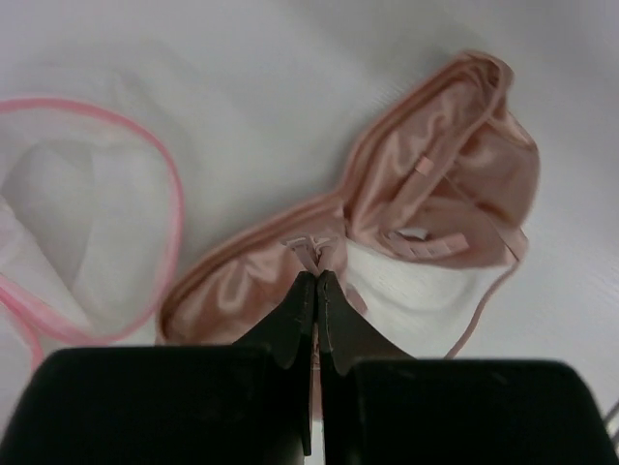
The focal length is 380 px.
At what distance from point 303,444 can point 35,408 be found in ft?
0.198

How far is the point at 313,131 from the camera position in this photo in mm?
276

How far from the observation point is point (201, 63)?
0.886ft

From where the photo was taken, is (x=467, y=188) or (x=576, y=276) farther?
(x=576, y=276)

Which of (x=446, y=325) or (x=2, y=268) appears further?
(x=446, y=325)

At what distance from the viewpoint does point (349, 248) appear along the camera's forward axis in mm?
287

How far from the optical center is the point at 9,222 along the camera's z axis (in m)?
0.244

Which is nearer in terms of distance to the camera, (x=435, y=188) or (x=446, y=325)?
(x=435, y=188)

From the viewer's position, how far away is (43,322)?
0.259m

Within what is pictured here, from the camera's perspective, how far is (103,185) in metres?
0.281

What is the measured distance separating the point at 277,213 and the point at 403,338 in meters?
0.139

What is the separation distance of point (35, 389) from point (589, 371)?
0.376 metres

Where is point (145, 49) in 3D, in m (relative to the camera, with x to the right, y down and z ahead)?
(-0.122, -0.132, 0.269)

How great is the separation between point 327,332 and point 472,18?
274 millimetres

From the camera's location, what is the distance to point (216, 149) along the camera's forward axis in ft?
0.911

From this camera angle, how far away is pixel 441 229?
247mm

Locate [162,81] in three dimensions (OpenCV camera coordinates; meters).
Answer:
(-0.110, -0.109, 0.272)

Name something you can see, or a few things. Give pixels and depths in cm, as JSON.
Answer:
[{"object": "laundry bag", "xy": [88, 228], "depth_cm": 28.5}, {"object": "bra", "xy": [455, 185], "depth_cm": 26.0}]
